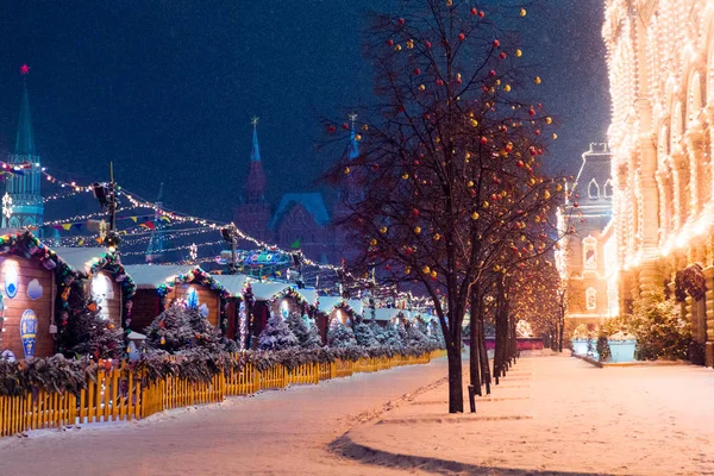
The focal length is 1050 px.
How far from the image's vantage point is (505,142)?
21.9m

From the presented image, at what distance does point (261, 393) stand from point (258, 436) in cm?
1480

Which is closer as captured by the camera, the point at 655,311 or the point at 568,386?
the point at 568,386

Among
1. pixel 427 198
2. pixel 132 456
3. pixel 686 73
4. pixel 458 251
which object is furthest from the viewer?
pixel 686 73

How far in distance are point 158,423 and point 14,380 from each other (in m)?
4.13

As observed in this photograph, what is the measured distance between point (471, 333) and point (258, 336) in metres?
22.7

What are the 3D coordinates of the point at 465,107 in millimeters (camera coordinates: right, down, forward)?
(2447, -2929, 23625)

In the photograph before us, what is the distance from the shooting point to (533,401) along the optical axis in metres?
22.2

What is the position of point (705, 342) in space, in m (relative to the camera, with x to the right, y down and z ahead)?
(13.60, 4.07, 41.06)

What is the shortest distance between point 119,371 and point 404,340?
55.3 metres

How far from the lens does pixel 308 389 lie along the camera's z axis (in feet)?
117

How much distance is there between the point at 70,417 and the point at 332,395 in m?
12.4

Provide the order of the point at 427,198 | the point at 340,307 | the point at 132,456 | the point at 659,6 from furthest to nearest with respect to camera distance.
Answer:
the point at 340,307 > the point at 659,6 > the point at 427,198 > the point at 132,456

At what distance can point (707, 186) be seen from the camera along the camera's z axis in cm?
4047

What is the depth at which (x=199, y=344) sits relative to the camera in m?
31.7

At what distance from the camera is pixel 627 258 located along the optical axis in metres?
62.6

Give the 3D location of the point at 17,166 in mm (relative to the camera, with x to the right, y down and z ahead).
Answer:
(-7662, -1624, 23703)

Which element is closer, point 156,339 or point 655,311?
point 156,339

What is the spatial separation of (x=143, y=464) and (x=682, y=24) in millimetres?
36005

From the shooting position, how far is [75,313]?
27.7 metres

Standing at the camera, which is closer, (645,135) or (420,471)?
(420,471)

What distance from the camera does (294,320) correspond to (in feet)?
149

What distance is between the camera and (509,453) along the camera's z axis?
13219 mm
